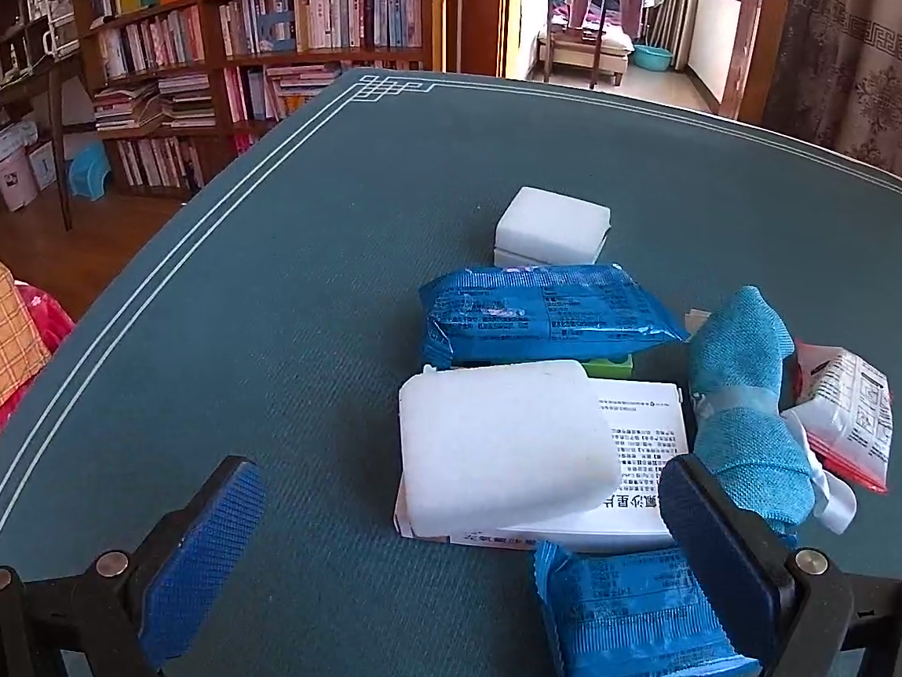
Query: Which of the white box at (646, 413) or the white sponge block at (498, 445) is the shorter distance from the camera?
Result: white sponge block
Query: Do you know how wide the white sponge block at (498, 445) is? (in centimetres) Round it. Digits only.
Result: 6
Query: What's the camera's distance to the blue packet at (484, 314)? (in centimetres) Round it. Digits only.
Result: 18
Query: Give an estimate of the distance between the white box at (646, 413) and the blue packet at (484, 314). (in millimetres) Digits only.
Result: 71
